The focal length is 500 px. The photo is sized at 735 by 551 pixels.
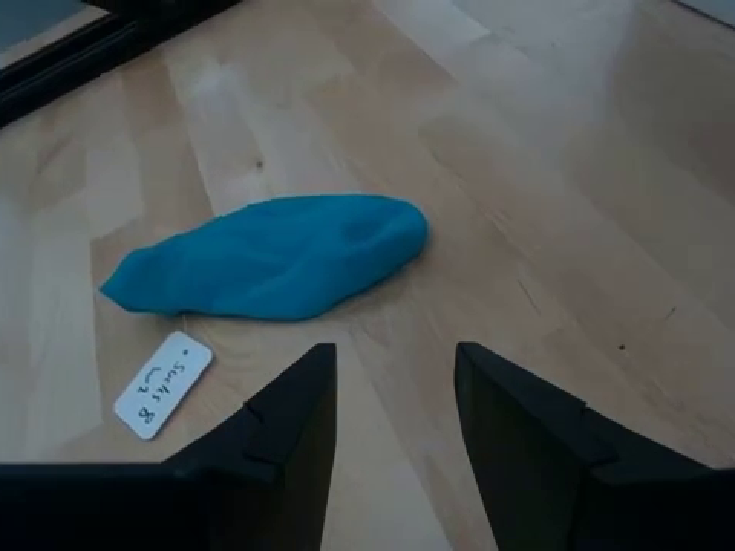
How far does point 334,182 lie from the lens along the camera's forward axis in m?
0.303

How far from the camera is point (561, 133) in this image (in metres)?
0.276

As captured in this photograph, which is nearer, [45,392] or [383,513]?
[383,513]

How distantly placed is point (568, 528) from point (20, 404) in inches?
12.09

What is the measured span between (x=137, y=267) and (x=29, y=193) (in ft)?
0.688

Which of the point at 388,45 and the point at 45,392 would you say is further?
the point at 388,45

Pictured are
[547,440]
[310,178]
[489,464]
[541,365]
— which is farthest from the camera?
[310,178]

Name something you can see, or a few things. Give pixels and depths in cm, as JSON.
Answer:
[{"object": "teal garment", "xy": [268, 257], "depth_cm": 26.1}]

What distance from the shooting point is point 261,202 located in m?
0.292

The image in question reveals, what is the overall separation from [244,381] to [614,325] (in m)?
0.169

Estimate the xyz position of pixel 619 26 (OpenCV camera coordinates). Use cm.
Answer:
(15.5, -15.4, 31.3)

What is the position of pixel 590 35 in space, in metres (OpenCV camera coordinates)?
(0.138, -0.149, 0.314)

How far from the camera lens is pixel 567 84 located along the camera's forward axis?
296 mm

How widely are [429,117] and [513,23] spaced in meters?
0.100

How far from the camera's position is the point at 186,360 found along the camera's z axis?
0.257 meters

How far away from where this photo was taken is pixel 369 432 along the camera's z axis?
0.212 m

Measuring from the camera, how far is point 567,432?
0.223 feet

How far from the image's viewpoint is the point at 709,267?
0.699 ft
